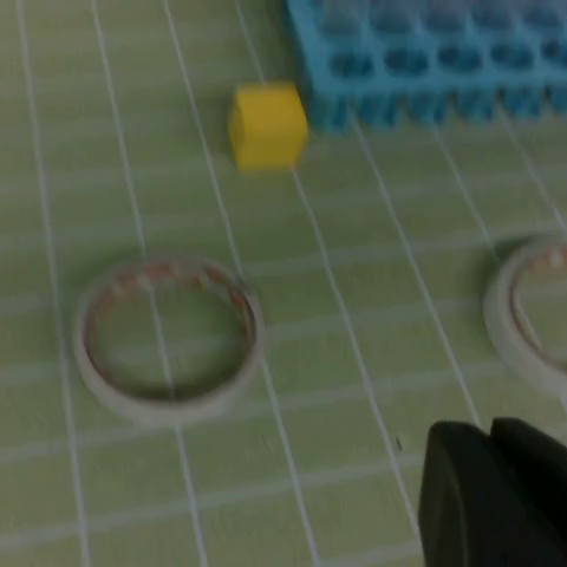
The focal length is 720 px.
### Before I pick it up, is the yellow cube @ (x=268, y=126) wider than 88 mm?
No.

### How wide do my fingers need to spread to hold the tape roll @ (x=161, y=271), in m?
About 0.094 m.

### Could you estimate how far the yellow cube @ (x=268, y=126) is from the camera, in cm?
About 41.6 cm.

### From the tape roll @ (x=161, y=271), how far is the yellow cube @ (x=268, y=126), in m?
About 0.108 m.

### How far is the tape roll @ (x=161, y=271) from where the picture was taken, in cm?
About 38.4 cm.

